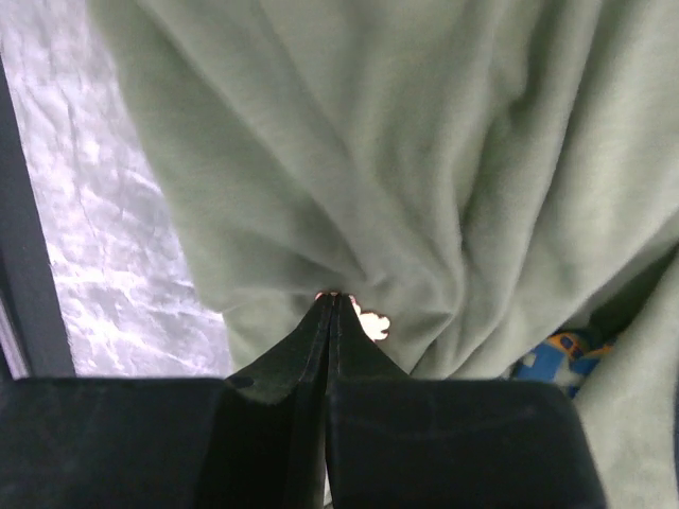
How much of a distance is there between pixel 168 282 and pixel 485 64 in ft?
0.409

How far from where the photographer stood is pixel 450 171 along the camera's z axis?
0.103 metres

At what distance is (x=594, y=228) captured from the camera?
10.9 cm

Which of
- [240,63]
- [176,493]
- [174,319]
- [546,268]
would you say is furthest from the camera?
[174,319]

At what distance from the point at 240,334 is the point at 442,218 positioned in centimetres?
9.4

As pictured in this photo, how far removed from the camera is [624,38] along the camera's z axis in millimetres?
87

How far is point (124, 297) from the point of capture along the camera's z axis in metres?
0.155

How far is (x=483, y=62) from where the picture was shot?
0.089 meters

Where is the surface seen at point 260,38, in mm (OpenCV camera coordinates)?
(-20, -49, 94)

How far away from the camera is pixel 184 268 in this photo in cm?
14.8

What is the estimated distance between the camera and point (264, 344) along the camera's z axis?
16.4cm

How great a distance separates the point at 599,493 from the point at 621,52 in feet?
0.306

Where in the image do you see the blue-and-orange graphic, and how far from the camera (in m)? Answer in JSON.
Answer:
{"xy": [552, 356], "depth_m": 0.144}

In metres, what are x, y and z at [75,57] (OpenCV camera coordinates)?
(-0.071, -0.051, 0.108)

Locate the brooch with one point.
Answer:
(371, 325)

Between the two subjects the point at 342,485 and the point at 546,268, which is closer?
the point at 342,485

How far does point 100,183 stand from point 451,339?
122 millimetres

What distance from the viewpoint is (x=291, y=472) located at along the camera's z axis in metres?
0.061

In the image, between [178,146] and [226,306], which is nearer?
[178,146]
